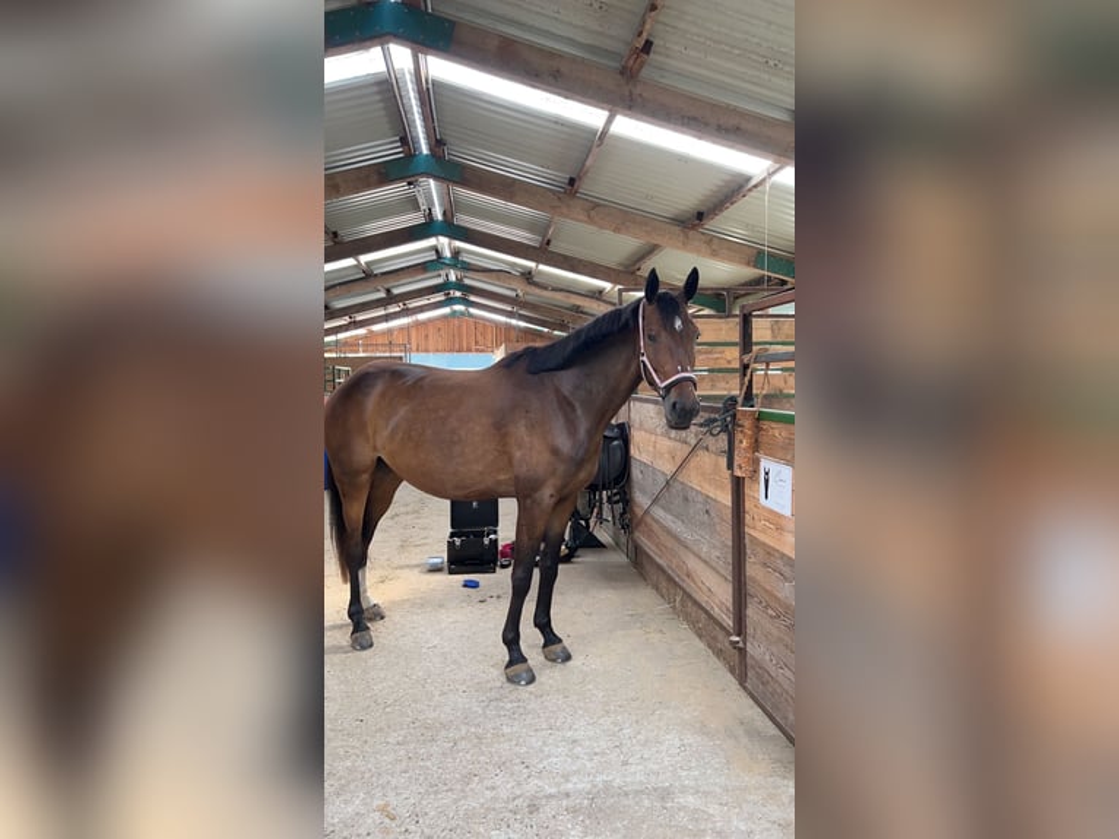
(1) What's the z-distance of the bay horse from the camera?
[A] 3.12 m [B] 2.09 m
Solution: A
